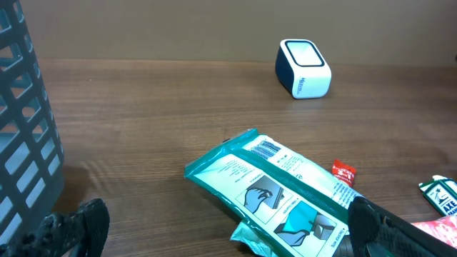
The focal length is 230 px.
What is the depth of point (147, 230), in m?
0.24
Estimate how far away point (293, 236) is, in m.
0.20
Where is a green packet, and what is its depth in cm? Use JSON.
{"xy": [294, 215], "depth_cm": 22.0}
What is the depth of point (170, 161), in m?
0.32
